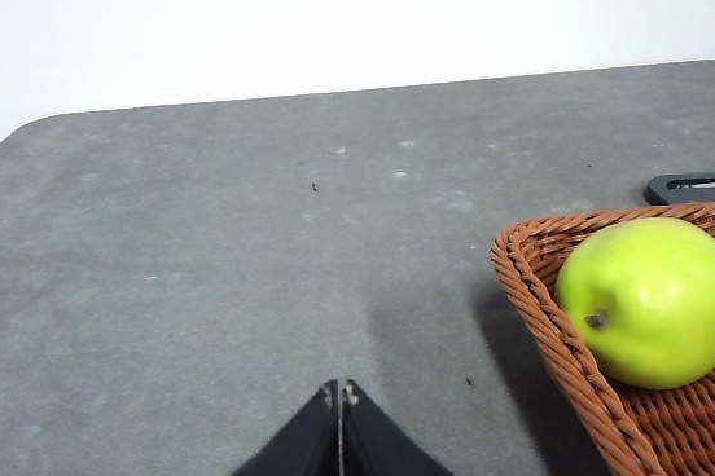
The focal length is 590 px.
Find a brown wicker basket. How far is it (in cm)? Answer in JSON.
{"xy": [564, 346], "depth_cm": 21.9}
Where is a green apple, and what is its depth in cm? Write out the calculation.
Pixel: (650, 300)
Opposite edges: (603, 228), (709, 369)
Size in the image = sqrt((709 - 603)**2 + (369 - 228)**2) = 176 px
True size ~ 7.1 cm
Distance from the camera = focal length * true size / size in the image = 590 * 7.1 / 176 = 23.8 cm
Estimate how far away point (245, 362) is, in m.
0.32
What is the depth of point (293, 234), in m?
0.44
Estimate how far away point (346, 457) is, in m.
0.11
